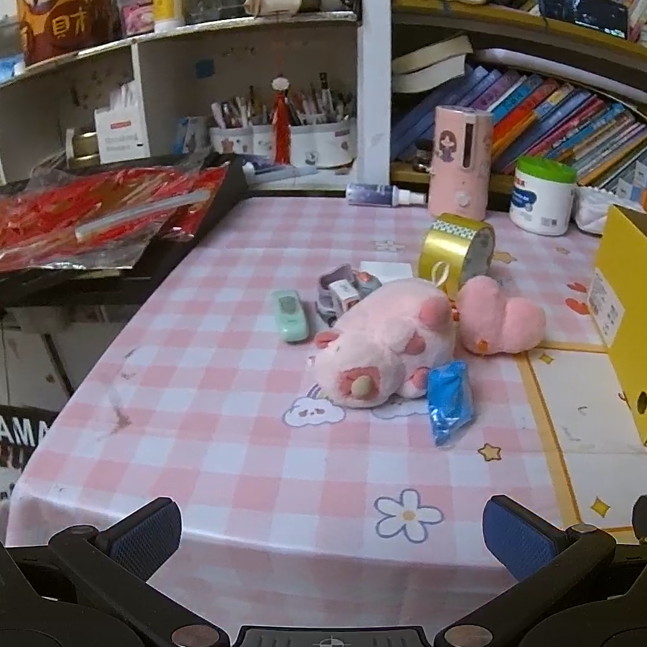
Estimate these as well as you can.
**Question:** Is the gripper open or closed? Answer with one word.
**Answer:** Open

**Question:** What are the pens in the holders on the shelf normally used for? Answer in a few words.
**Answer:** Writing and drawing

**Question:** Give me the longest visible dimension of the blue packet at pixel [449, 407]. Reply in plain English.
**Answer:** From one end to the other, the blue packet at pixel [449, 407] is roughly 1.8 in.

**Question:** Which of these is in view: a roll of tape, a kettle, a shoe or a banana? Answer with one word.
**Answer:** Tape

